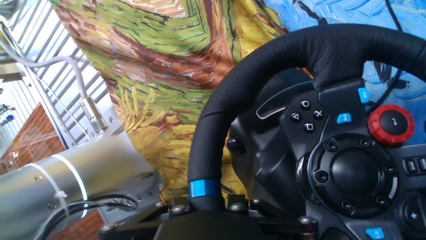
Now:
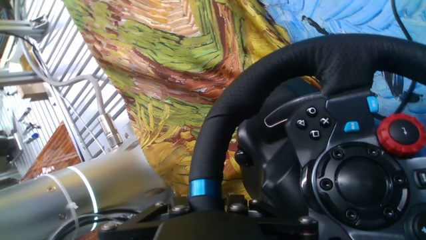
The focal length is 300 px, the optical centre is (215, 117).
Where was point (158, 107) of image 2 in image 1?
[142, 90]
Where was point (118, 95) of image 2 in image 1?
[100, 77]
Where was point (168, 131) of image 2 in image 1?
[153, 115]
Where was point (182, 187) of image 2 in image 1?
[168, 170]
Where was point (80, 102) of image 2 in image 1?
[59, 84]
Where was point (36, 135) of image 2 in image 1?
[11, 117]
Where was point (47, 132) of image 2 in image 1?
[23, 114]
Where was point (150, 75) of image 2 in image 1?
[133, 57]
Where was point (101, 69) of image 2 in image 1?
[80, 49]
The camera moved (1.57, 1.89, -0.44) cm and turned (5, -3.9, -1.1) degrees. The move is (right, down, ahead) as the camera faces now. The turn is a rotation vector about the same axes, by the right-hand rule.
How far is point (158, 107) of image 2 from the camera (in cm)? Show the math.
Same point in image 1: (142, 90)
Lens distortion: small
Corrected for the turn = (142, 90) rotated by (-5, 3.9, 1.1) degrees = (164, 115)
Shift in y = 115 - 107 = 8 px, too small to triangulate
Estimated depth ~ 64.0 cm
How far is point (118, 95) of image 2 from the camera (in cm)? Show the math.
Same point in image 1: (100, 77)
Lens distortion: small
Corrected for the turn = (100, 77) rotated by (-5, 3.9, 1.1) degrees = (124, 102)
Shift in y = 102 - 95 = 7 px, too small to triangulate
Estimated depth ~ 73.6 cm
